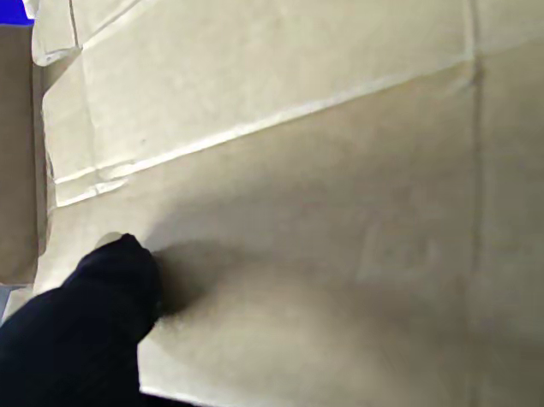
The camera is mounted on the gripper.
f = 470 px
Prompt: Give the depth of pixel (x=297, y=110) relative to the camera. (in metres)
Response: about 0.107 m

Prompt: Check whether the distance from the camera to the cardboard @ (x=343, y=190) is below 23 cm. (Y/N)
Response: Y

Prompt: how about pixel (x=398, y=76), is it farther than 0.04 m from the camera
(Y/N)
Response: Y

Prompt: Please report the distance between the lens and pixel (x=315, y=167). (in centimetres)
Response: about 10.4 cm

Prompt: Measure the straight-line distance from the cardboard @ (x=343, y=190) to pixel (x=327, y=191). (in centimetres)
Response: about 0.3 cm

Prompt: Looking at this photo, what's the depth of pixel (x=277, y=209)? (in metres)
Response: about 0.108 m

